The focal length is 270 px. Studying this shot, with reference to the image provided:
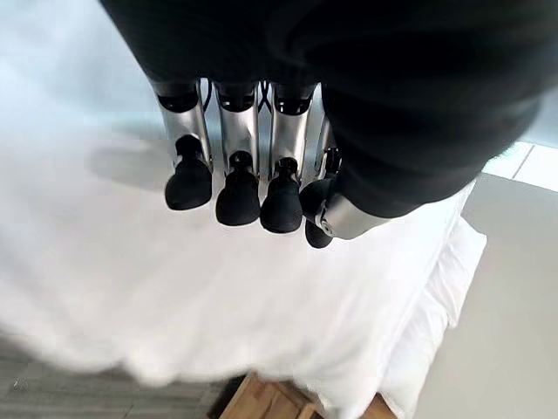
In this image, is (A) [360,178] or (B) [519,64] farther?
(A) [360,178]

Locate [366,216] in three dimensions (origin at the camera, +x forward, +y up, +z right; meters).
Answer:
(0.115, 0.003, 0.034)

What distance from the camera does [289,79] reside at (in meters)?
0.07

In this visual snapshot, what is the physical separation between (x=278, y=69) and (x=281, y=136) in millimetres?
69

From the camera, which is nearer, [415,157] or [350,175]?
[415,157]

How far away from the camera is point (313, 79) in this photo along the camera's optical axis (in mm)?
68

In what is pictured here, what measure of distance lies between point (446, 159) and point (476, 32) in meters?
0.03

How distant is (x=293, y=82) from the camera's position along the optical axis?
7.3 cm

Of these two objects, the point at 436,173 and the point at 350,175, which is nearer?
the point at 436,173

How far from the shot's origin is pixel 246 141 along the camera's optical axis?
0.15m

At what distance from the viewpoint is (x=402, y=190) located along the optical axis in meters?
0.08

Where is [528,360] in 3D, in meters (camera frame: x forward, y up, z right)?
(1.077, -0.536, 0.967)

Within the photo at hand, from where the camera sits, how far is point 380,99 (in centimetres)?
6.0

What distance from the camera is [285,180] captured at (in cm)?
15.2

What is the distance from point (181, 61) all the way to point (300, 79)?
0.106 ft

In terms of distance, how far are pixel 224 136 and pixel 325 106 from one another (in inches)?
3.45

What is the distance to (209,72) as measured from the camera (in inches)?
2.96

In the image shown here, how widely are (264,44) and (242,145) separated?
88mm

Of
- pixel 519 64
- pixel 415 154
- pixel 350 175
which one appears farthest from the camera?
pixel 350 175

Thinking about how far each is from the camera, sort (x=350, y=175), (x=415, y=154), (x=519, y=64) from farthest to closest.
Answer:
(x=350, y=175) → (x=415, y=154) → (x=519, y=64)

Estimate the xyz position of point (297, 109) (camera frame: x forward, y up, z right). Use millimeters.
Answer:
(126, 53, 6)

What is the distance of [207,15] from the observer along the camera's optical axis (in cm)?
6.1
